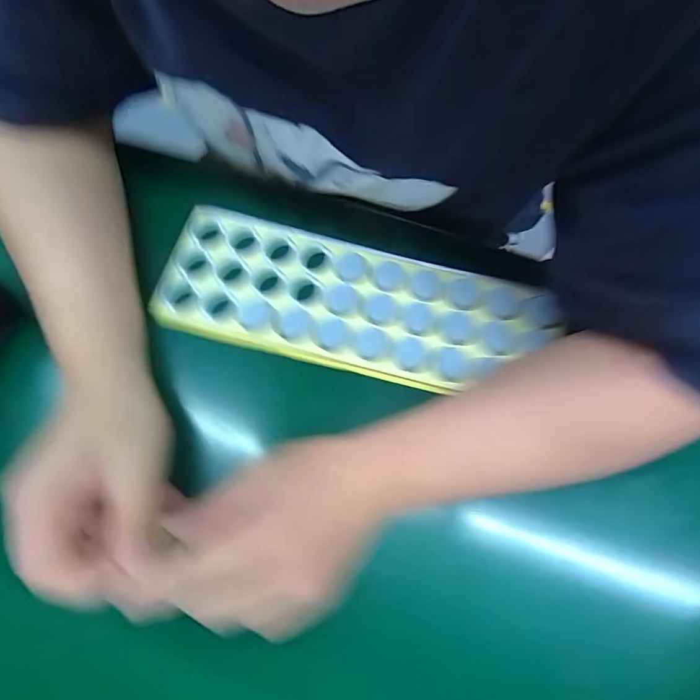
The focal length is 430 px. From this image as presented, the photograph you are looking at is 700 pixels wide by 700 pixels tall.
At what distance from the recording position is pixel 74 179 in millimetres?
327

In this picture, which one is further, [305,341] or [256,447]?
[256,447]

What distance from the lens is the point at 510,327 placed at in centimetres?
34.6

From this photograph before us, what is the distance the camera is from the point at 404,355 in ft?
1.096

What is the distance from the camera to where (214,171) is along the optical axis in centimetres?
42.5

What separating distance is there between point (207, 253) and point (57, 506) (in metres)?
0.214

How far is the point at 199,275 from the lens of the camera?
1.160 ft

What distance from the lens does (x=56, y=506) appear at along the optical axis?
0.740ft

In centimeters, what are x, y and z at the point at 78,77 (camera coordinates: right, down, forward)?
(-19.8, -19.9, 31.4)

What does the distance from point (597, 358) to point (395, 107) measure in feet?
0.629

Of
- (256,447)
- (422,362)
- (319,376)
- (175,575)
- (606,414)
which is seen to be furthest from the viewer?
(319,376)

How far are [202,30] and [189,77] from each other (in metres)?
0.039

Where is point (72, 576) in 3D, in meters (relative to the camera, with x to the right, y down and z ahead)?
(-0.140, 0.115, 0.218)

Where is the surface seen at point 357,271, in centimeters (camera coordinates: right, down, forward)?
(0.6, -6.6, 35.9)

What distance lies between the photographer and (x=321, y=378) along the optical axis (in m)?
0.610

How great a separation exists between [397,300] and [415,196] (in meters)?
0.080

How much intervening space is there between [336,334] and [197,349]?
288mm

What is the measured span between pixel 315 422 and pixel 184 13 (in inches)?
18.03

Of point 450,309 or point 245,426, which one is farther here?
point 245,426

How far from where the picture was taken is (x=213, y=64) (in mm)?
247

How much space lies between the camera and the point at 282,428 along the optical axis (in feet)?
1.893

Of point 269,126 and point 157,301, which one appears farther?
point 157,301

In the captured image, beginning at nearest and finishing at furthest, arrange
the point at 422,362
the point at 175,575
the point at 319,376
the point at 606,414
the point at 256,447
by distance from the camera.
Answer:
the point at 175,575, the point at 606,414, the point at 422,362, the point at 256,447, the point at 319,376
